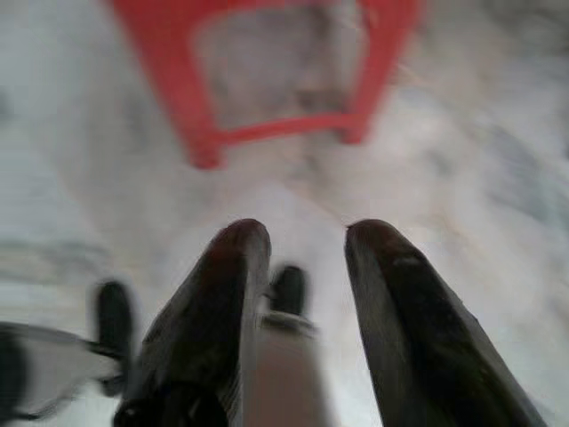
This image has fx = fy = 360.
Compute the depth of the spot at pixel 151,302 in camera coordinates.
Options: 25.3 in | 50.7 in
25.3 in
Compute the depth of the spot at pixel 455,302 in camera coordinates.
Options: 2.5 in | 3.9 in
2.5 in
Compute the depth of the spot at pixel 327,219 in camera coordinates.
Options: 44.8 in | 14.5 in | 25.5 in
25.5 in
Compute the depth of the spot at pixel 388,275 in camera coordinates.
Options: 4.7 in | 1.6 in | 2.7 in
2.7 in
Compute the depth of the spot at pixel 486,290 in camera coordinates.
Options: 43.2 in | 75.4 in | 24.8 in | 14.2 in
24.8 in
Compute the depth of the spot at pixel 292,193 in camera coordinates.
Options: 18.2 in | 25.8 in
25.8 in
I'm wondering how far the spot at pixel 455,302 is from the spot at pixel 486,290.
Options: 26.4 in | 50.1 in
26.4 in
